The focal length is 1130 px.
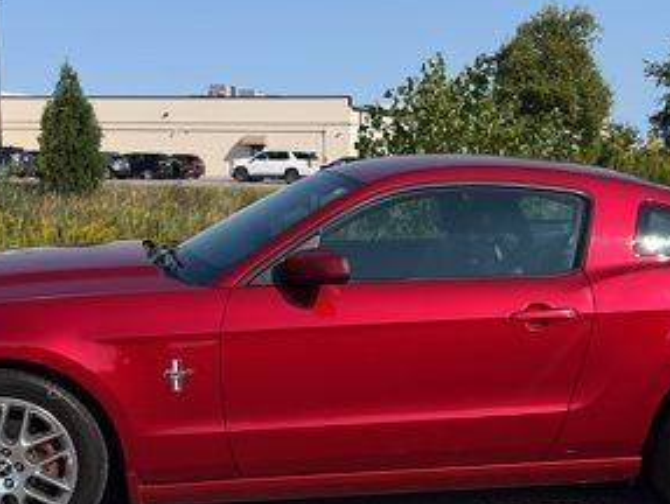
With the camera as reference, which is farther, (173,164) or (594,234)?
(173,164)

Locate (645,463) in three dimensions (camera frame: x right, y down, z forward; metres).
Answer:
(1.29, 0.87, 4.62)

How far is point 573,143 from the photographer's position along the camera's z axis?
13.9 metres

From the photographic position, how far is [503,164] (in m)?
4.76

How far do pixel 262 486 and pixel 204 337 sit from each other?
24.8 inches

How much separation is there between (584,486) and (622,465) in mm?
605

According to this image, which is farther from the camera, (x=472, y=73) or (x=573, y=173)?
(x=472, y=73)

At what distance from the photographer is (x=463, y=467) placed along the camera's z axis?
4.41 meters

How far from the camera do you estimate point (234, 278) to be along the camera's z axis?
14.1 feet

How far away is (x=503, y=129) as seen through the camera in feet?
41.0

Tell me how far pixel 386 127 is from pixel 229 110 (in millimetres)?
61435

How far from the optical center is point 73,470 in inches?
162

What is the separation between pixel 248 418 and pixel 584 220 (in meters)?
1.59

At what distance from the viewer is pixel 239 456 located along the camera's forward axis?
4217 mm

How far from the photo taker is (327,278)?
4198 mm

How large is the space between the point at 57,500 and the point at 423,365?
1.46 meters

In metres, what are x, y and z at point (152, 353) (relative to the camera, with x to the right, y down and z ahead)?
(-0.67, 0.37, 4.14)

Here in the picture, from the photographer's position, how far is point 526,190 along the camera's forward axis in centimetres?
465

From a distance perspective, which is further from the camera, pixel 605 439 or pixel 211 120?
pixel 211 120

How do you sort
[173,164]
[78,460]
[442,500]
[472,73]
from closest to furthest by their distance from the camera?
[78,460] < [442,500] < [472,73] < [173,164]

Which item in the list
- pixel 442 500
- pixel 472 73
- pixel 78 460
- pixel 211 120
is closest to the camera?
pixel 78 460

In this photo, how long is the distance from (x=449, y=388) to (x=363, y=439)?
1.27ft

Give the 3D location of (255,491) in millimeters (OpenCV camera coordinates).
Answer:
(-306, 921, 4296)
